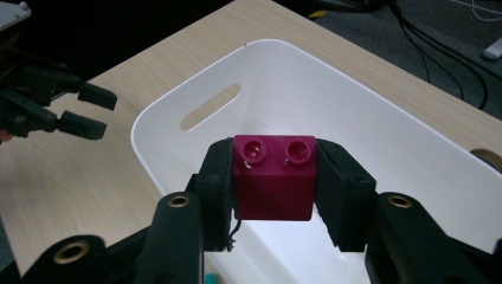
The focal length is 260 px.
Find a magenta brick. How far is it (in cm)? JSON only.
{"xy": [274, 172], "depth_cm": 9.2}
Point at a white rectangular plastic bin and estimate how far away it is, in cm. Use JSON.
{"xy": [298, 98], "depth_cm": 29.9}
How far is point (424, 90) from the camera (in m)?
0.409
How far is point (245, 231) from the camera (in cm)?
30.5
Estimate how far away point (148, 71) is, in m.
0.471
